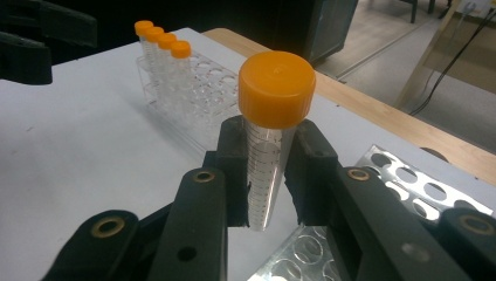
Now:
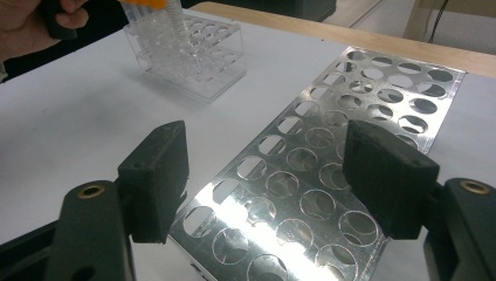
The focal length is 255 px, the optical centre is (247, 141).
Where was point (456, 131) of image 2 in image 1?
hidden
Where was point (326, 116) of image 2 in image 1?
hidden
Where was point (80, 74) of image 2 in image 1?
[78, 90]
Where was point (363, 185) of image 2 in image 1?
on the gripper
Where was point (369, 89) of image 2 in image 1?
hidden
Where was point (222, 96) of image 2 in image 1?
hidden
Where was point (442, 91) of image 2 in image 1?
hidden
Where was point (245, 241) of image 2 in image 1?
out of view
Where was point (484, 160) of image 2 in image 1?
out of view
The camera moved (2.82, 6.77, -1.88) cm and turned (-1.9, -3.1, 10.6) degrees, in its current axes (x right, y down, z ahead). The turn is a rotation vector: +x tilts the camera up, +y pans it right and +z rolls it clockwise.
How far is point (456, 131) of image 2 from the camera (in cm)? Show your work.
Same point in image 1: hidden, so can't triangulate
Estimated depth ~ 26.1 cm
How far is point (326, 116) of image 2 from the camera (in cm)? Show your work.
Same point in image 1: hidden, so can't triangulate
Estimated depth ~ 19.2 cm
